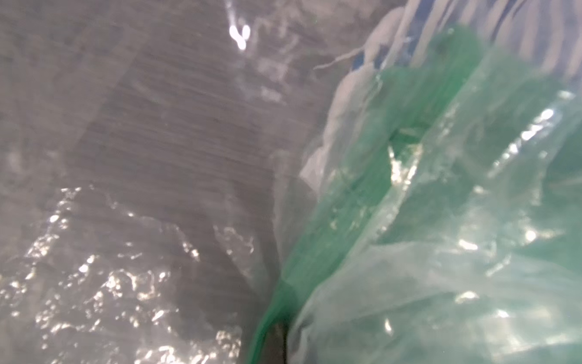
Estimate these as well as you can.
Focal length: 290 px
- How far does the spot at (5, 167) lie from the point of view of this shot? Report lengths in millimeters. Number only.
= 86
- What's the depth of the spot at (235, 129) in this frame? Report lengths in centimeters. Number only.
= 9.9
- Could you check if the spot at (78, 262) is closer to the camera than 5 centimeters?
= No.
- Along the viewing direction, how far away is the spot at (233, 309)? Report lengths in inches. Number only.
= 4.3
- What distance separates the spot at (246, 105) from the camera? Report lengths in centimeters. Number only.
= 9.9
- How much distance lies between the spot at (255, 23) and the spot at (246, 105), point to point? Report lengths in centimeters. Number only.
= 2.5
